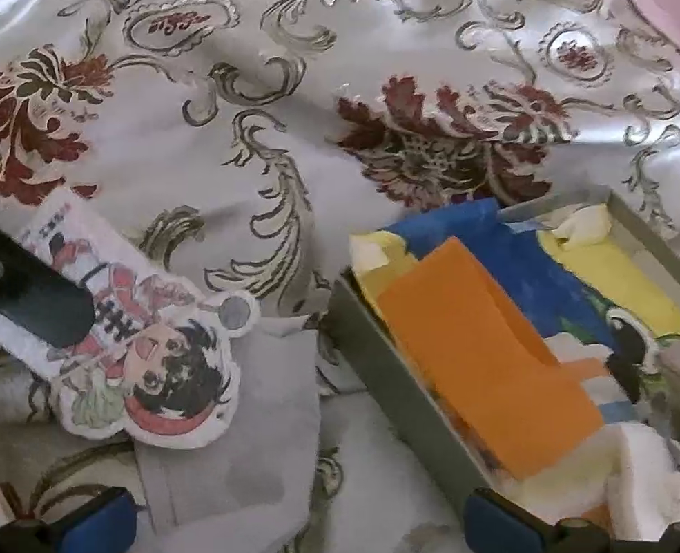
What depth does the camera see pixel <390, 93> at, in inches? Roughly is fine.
about 12 inches
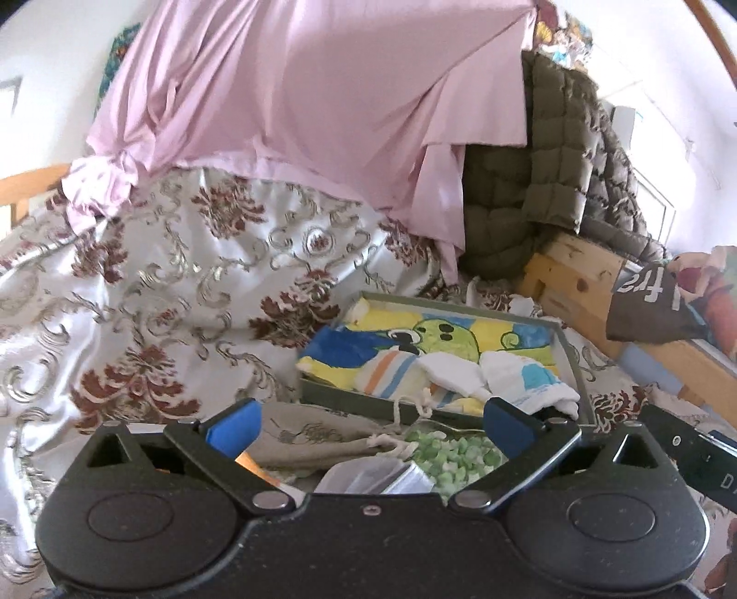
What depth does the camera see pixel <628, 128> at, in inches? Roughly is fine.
about 41 inches
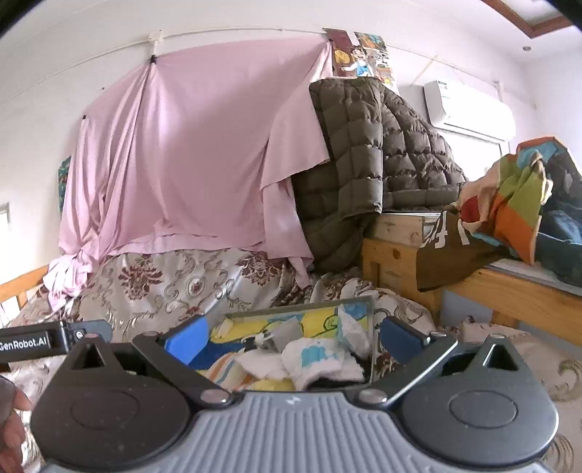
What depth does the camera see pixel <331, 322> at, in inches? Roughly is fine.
about 21 inches
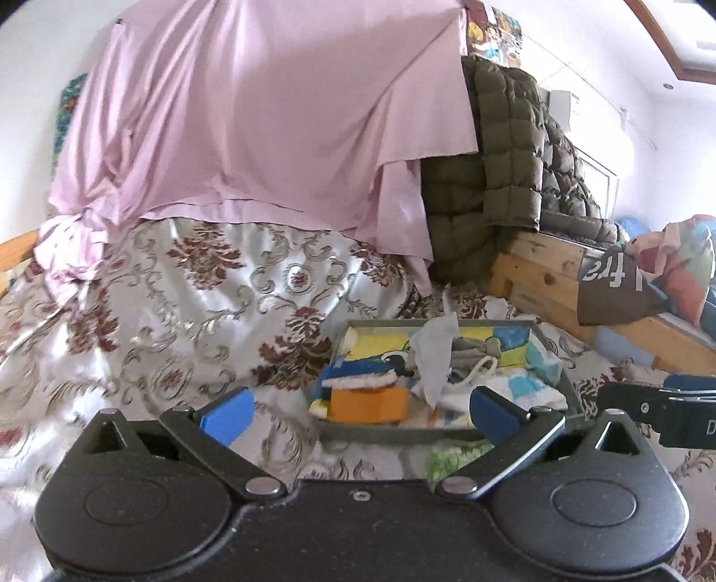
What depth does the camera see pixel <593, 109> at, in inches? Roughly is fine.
about 46 inches
